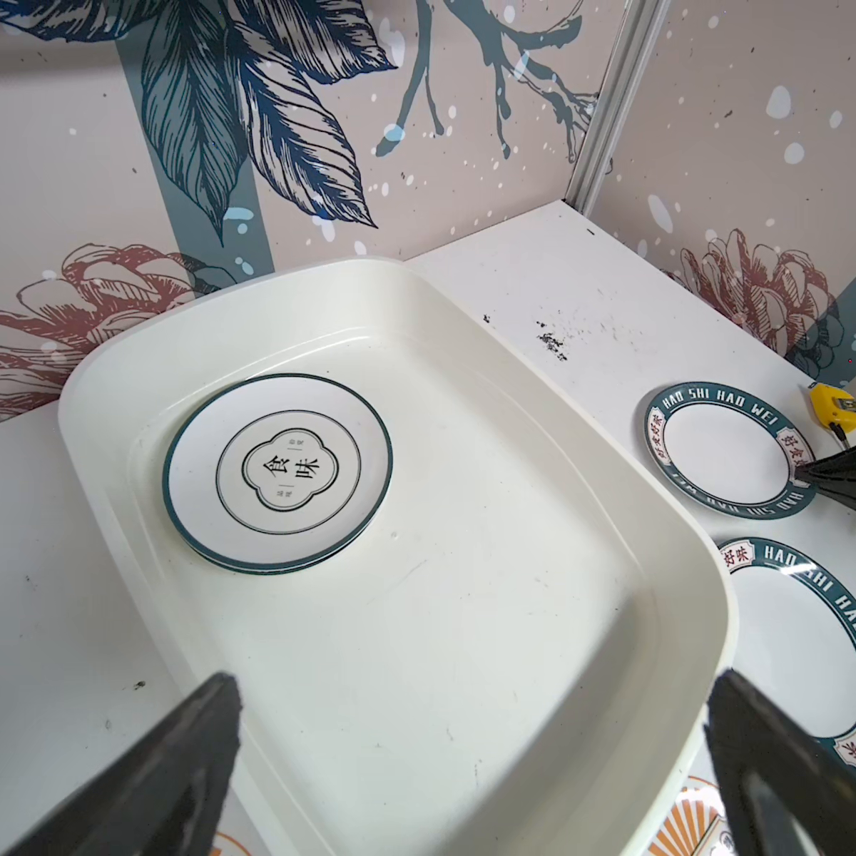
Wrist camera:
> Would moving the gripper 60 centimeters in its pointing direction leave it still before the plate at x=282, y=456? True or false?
False.
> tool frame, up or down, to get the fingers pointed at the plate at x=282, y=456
Down.
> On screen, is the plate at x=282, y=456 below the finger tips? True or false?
False.
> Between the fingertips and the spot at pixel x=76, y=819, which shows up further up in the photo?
The fingertips.
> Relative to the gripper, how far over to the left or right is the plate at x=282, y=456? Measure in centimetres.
Left: 16.3 centimeters.
